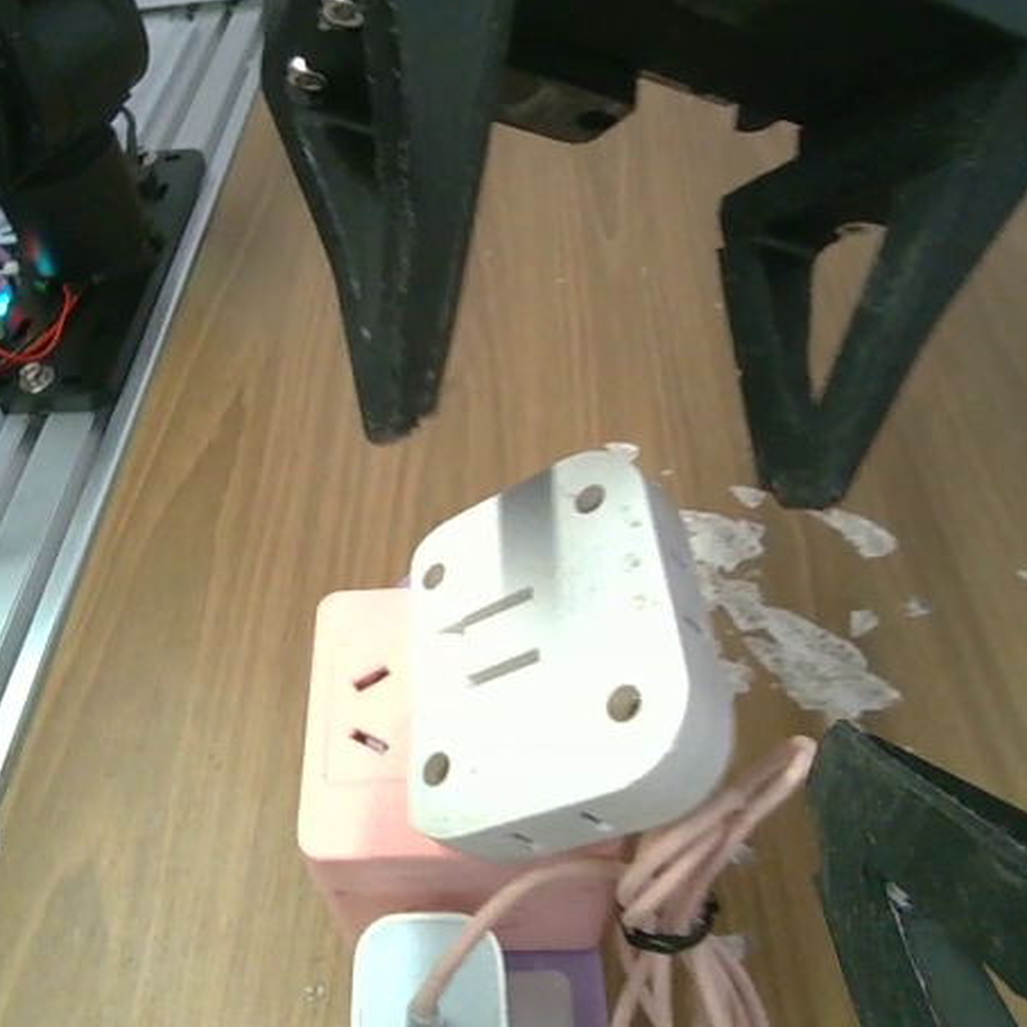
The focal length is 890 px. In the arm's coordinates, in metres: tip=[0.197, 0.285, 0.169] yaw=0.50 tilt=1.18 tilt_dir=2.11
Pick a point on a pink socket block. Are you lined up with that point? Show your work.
Pink socket block: at (372, 867)
Where the gripper would land if lowered straight down: (439, 956)
Offset right in the image ≈ -0.011 m
Offset up in the image ≈ 0.015 m
Image right, in the arm's axes = (cos(yaw), sin(yaw)) = (cos(0.50), sin(0.50)) = (0.878, 0.479)
Image up, in the arm's axes = (-sin(yaw), cos(yaw)) = (-0.479, 0.878)
Move = offset right · image right + offset up · image up = -0.011 · (0.878, 0.479) + 0.015 · (-0.479, 0.878) = (-0.017, 0.008) m
Goal = tip + move = (0.197, 0.285) + (-0.017, 0.008) = (0.180, 0.293) m
Distance to move = √((-0.017)² + 0.008²) = 0.019 m
Lined up (within 0.02 m)? 0.019 < 0.02, so yes
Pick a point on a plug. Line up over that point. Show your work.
Plug: at (573, 722)
Where the gripper would land if lowered straight down: (439, 956)
Offset right in the image ≈ 0.024 m
Offset up in the image ≈ 0.023 m
Image right, in the arm's axes = (cos(yaw), sin(yaw)) = (cos(0.50), sin(0.50)) = (0.878, 0.479)
Image up, in the arm's axes = (-sin(yaw), cos(yaw)) = (-0.479, 0.878)
Move = offset right · image right + offset up · image up = 0.024 · (0.878, 0.479) + 0.023 · (-0.479, 0.878) = (0.010, 0.032) m
Goal = tip + move = (0.197, 0.285) + (0.010, 0.032) = (0.207, 0.317) m
Distance to move = √(0.010² + 0.032²) = 0.034 m
Lined up to begin with (within 0.02 m)? 0.034 ≥ 0.02, so no
